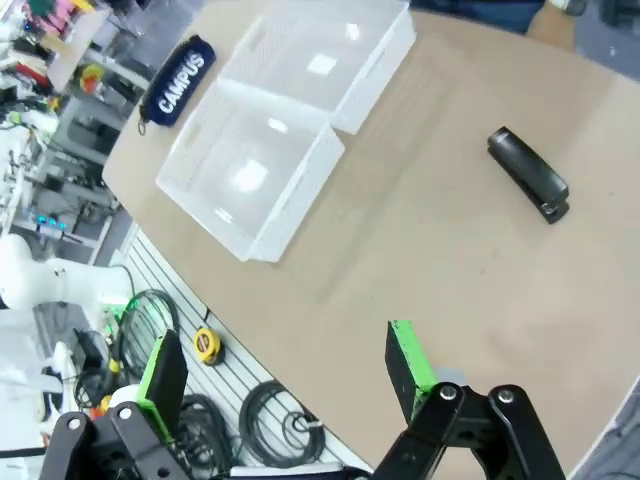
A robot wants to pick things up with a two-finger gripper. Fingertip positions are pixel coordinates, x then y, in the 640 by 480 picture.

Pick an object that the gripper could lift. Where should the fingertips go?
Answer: [[511, 191], [546, 157]]

